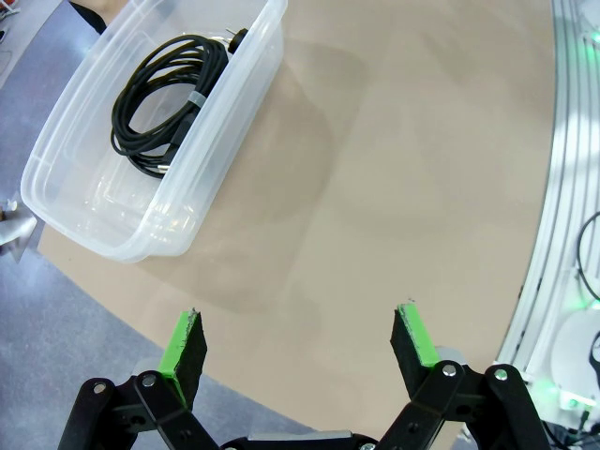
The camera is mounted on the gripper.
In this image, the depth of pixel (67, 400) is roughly 1279 millimetres.
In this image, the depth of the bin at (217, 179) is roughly 351 millimetres.
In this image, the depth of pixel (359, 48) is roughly 387 millimetres.
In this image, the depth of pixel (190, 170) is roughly 272 millimetres.
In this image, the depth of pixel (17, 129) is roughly 1722 millimetres.
